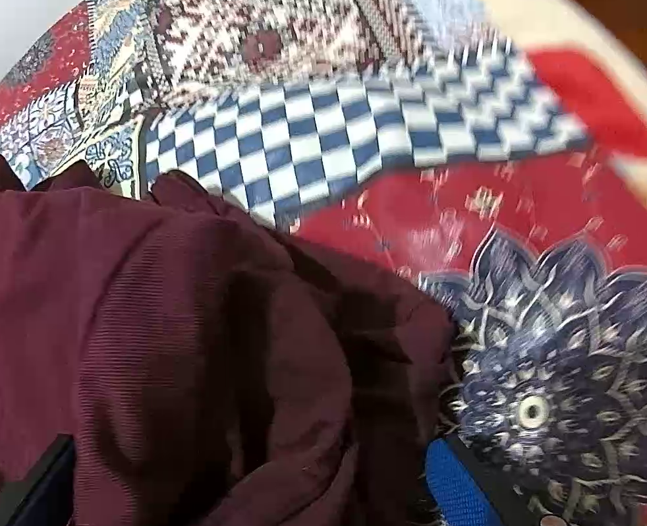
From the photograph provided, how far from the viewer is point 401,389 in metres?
0.112

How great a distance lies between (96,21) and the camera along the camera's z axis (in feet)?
1.437

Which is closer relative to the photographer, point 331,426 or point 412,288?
point 331,426

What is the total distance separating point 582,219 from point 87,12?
0.662 m

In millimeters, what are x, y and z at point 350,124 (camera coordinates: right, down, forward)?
(13, -59, 168)

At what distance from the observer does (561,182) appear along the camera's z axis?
11.2 cm

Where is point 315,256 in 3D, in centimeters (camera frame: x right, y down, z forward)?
(-0.3, -0.2, 13.9)

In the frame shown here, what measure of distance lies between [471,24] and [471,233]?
0.161 meters

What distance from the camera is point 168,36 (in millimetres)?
298

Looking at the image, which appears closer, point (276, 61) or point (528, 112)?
point (528, 112)

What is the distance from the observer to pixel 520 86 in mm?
161

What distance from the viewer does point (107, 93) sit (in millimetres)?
309

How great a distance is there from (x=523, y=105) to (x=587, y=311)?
0.320 ft

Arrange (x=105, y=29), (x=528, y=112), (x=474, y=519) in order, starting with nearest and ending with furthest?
(x=474, y=519) < (x=528, y=112) < (x=105, y=29)

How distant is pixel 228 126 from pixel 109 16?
40.9 centimetres

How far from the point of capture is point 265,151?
0.602 ft

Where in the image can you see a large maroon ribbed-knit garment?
(149, 366)

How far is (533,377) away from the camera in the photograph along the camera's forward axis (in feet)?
0.319
